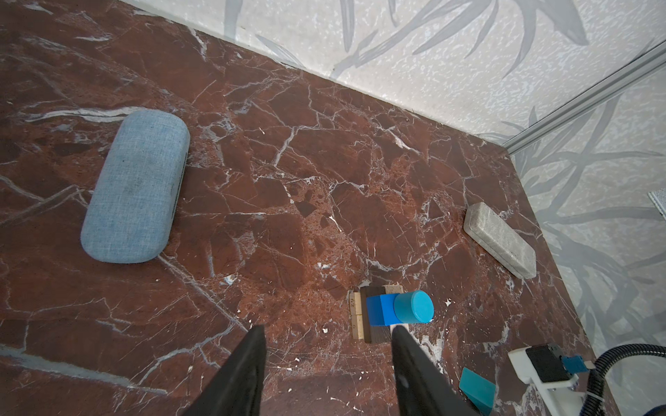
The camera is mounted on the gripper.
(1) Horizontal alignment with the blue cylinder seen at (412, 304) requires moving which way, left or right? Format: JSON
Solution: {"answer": "right"}
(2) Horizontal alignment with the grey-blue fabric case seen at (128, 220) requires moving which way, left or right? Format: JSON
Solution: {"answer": "left"}
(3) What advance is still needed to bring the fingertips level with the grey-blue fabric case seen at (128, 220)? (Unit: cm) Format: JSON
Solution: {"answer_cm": 12.2}
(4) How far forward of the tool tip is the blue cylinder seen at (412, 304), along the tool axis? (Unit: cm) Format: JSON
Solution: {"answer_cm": 10.9}
